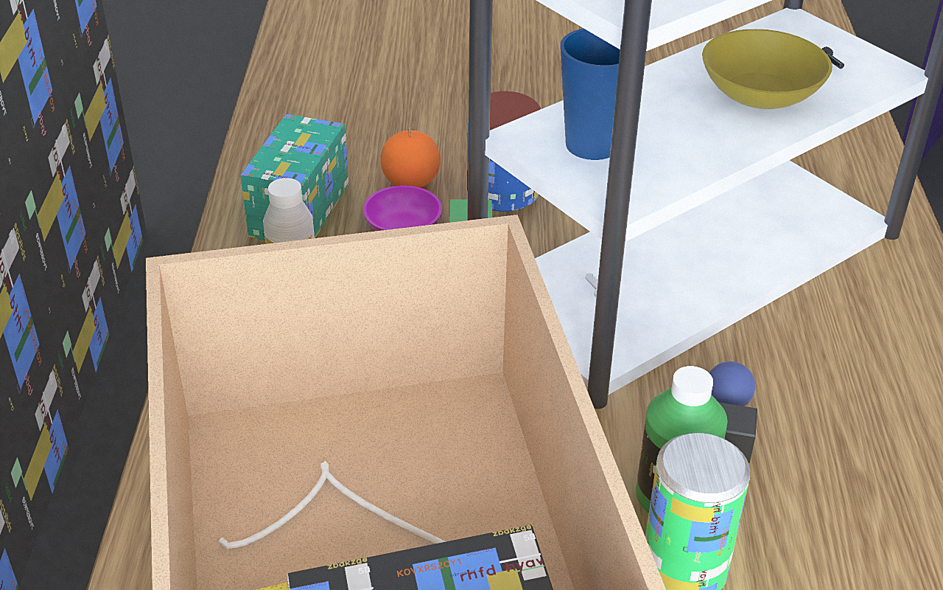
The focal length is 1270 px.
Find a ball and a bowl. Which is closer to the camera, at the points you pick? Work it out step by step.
Ball: pixel (732, 383), depth: about 108.5 cm
Bowl: pixel (401, 208), depth: about 132.9 cm
Compare the depths: 108.5 < 132.9
Closer to the camera: ball
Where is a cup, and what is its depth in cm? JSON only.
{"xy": [589, 93], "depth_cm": 102.9}
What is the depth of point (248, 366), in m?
1.077
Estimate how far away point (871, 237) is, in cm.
128.8
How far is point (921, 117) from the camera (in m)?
1.212
